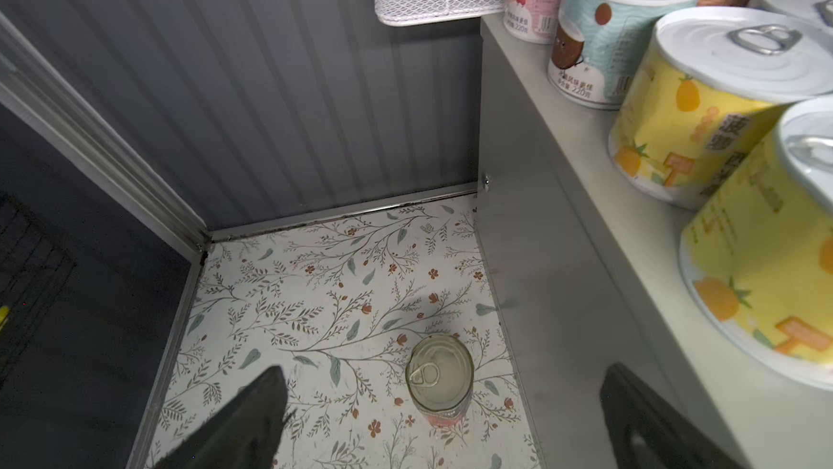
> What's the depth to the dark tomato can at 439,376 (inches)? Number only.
13.6
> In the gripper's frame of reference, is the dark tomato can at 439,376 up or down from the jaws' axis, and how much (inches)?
down 8.9
